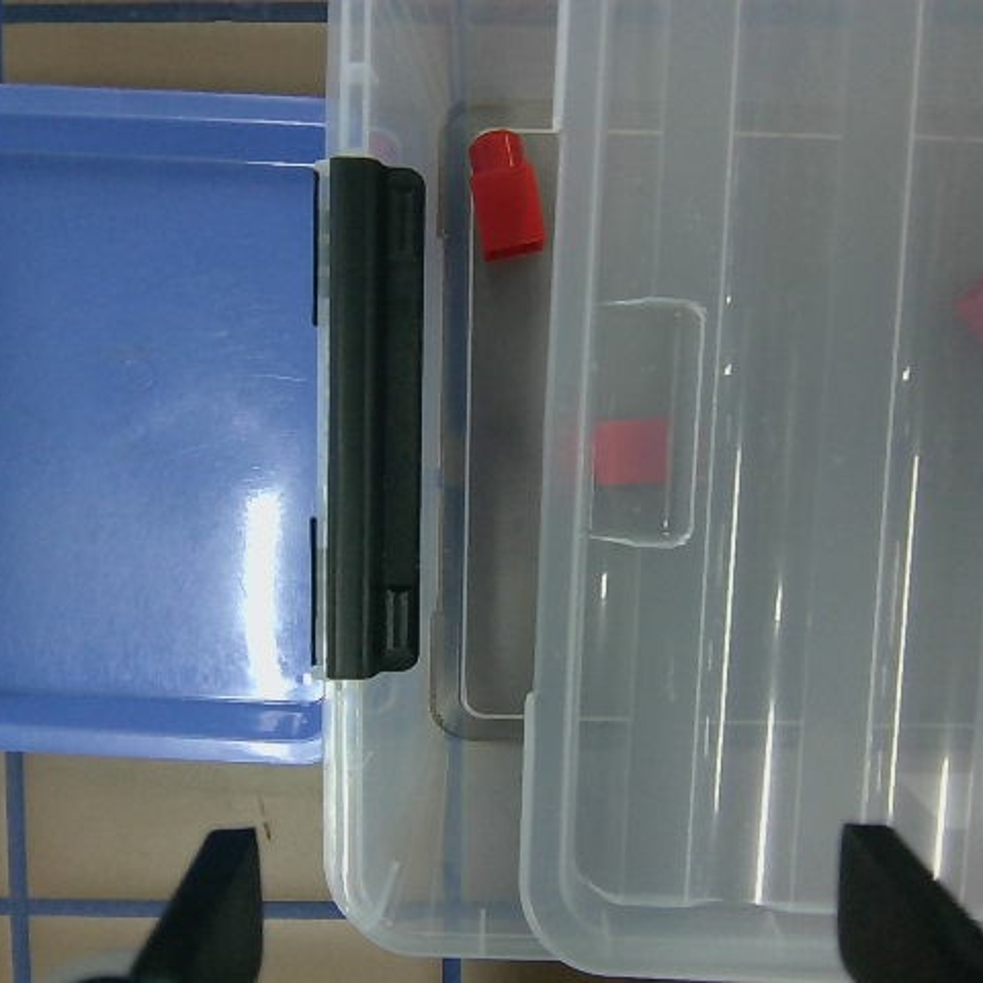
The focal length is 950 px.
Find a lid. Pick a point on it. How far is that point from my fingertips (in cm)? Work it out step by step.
Where the fingertips would meet: at (555, 835), depth: about 16.0 cm
Lid: at (89, 338), depth: about 49.5 cm
Forward = object depth - fingertip depth = 49.5 - 16.0 = 33.5 cm
Right of the fingertips: about -21.9 cm
Down from the fingertips: about -13.8 cm
Distance = sqrt(forward^2 + right^2 + down^2) = sqrt(33.5^2 + (-21.9)^2 + (-13.8)^2) = 42.3 cm
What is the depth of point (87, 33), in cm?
48.6
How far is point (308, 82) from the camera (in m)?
0.485
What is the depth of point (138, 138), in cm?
47.5
